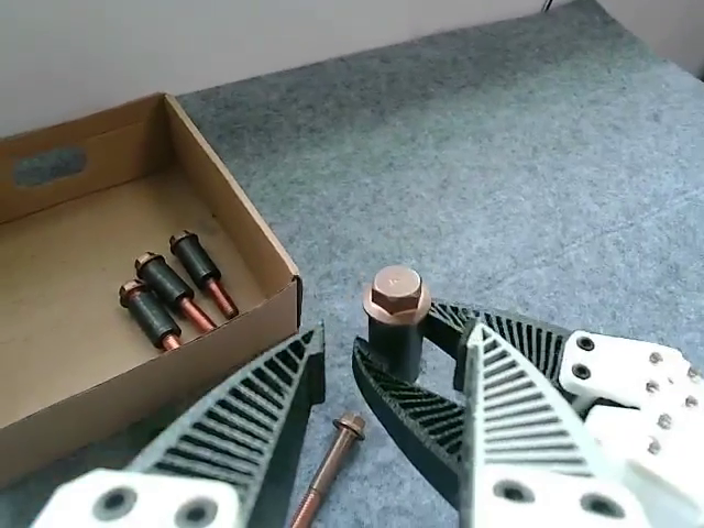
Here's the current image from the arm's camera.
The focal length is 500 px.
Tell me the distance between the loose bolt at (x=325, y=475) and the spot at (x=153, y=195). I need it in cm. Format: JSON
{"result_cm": 22.2}
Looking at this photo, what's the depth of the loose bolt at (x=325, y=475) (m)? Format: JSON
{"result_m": 0.268}
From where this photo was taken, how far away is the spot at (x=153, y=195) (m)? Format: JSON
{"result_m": 0.355}
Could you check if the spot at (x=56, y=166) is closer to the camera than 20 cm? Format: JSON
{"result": false}
